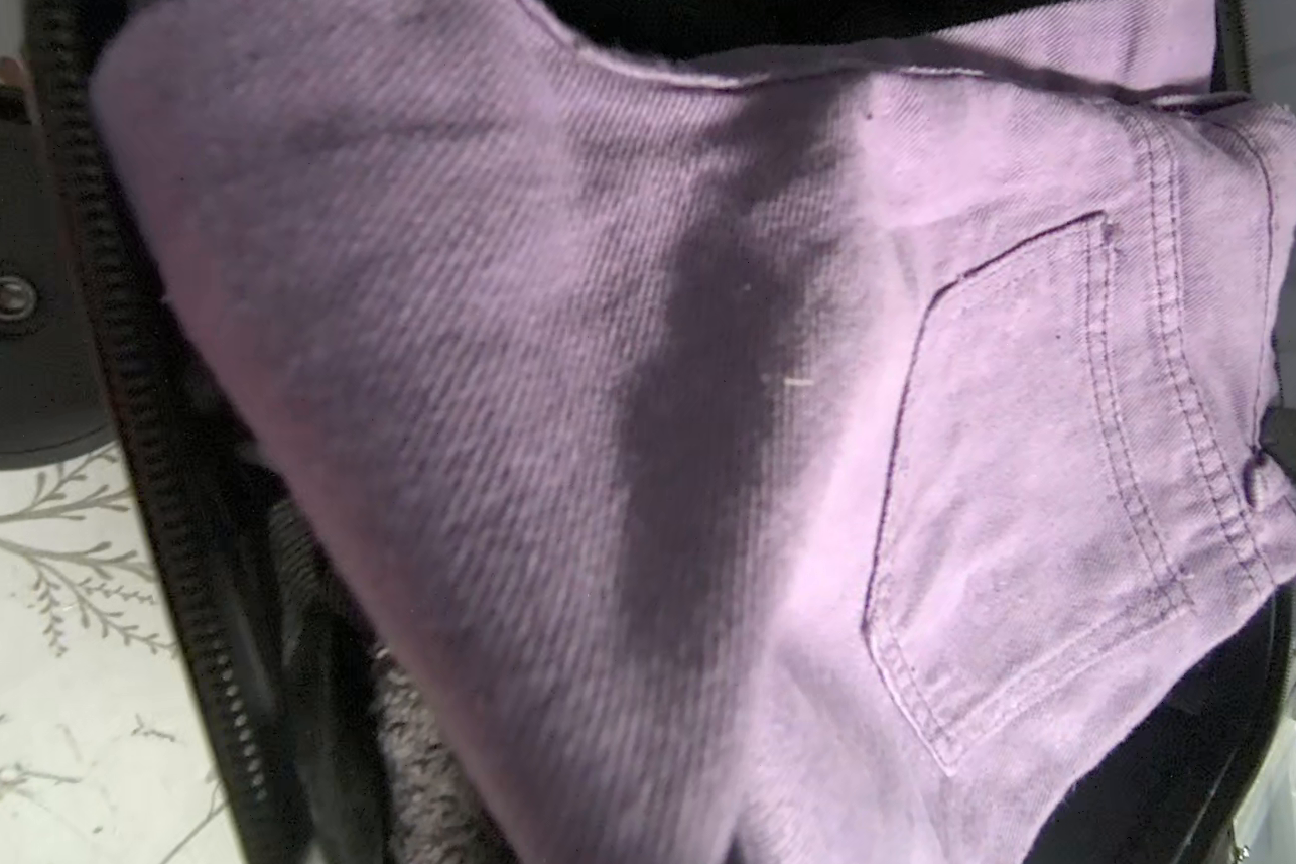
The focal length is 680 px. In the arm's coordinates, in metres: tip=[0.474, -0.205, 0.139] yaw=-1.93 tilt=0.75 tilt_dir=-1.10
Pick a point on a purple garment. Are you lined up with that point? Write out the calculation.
Purple garment: at (861, 567)
Going straight down, the gripper lands at: (407, 563)
Offset right in the image ≈ 0.086 m
Offset up in the image ≈ 0.005 m
Image right, in the arm's axes = (cos(yaw), sin(yaw)) = (cos(-1.93), sin(-1.93)) = (-0.352, -0.936)
Image up, in the arm's axes = (-sin(yaw), cos(yaw)) = (0.936, -0.352)
Move = offset right × image right + offset up × image up = 0.086 × (-0.352, -0.936) + 0.005 × (0.936, -0.352) = (-0.026, -0.082) m
Target = tip + move = (0.474, -0.205) + (-0.026, -0.082) = (0.448, -0.287) m
Distance to move = √((-0.026)² + (-0.082)²) = 0.086 m
Lined up (within 0.02 m)? 0.086 ≥ 0.02, so no
